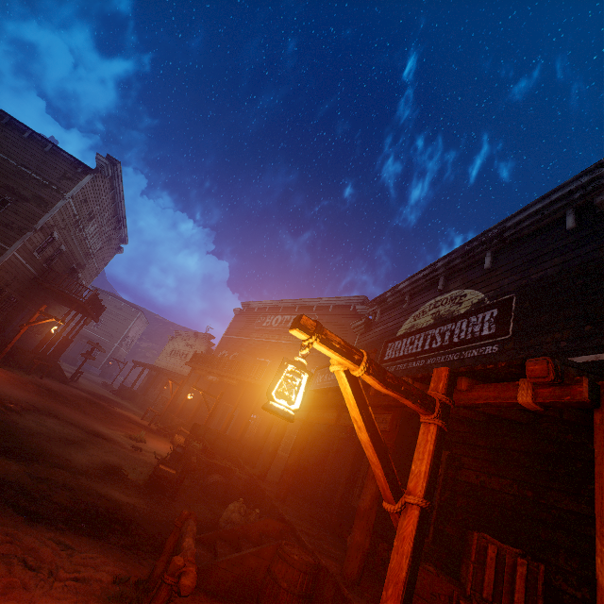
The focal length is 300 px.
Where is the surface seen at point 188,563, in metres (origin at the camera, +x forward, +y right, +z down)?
(2.96, -1.11, 2.57)

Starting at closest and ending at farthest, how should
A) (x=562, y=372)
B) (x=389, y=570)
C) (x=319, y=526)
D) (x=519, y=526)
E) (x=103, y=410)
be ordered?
(x=389, y=570) → (x=562, y=372) → (x=519, y=526) → (x=319, y=526) → (x=103, y=410)

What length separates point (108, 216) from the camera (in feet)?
75.7

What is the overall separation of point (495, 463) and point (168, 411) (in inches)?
909

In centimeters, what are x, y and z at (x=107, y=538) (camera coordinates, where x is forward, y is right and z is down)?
(467, -301, 365)

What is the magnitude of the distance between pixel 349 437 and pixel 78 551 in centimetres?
709

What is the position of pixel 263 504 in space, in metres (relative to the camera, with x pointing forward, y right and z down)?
(8.16, -1.03, 5.47)

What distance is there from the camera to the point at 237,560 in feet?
15.2

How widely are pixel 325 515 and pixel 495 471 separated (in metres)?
5.76

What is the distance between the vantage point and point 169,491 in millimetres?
8250

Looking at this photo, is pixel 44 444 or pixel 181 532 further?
pixel 44 444

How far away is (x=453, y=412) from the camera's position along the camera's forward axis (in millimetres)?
5336

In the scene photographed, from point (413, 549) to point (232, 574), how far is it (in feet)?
12.5

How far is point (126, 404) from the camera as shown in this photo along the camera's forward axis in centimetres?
2606

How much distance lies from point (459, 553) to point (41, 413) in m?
12.3

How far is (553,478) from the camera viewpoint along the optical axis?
4148 mm

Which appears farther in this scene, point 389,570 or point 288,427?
point 288,427

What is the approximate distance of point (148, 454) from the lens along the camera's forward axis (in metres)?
11.4

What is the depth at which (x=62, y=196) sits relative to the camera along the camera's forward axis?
16734 mm

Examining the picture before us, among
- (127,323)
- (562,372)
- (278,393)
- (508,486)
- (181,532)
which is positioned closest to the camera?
(278,393)

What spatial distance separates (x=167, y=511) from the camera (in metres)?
6.85

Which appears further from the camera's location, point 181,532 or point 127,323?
point 127,323

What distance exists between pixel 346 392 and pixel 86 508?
18.8 ft
